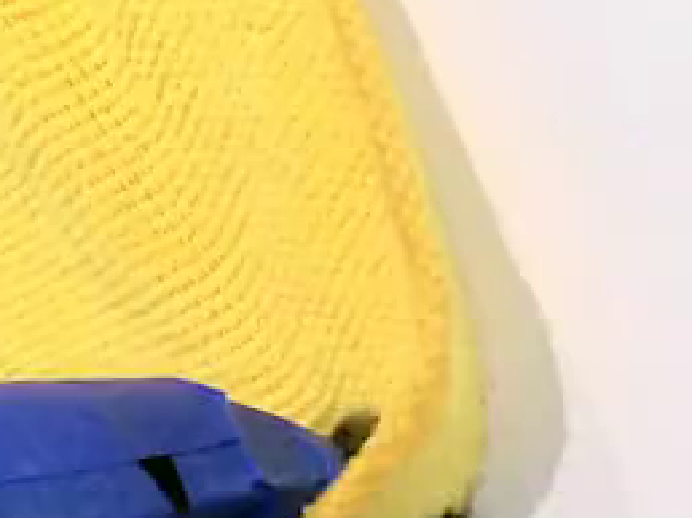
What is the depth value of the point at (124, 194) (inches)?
6.5 in
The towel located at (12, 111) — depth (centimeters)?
17.2 cm
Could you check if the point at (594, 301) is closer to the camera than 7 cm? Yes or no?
No
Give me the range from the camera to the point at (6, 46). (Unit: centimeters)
17.2 cm
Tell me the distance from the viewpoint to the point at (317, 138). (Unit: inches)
6.0 in
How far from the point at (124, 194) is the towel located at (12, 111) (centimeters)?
2.0 cm
